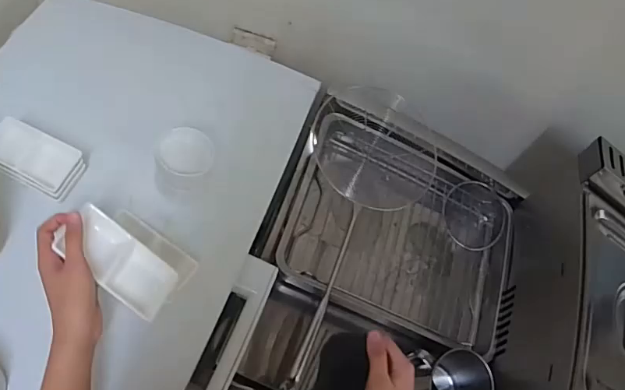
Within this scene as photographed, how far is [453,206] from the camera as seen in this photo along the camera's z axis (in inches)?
33.30

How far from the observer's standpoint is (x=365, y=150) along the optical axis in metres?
0.835

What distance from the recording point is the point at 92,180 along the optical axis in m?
0.589

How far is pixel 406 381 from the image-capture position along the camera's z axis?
45.4 centimetres

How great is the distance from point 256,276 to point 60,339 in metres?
0.297

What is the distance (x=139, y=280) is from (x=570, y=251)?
0.708 meters

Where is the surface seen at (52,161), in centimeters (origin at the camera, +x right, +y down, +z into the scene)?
(-31.7, -5.1, 53.3)

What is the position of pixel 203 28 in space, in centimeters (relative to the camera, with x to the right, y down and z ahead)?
(-18.3, -31.5, 84.1)

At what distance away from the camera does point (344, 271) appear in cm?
85.2

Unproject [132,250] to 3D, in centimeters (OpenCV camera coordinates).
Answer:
(-18.4, 5.6, 46.1)

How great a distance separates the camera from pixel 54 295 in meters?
0.387

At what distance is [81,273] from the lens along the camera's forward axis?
0.398 m

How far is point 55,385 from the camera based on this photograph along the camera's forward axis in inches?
13.87

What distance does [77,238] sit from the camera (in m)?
0.410
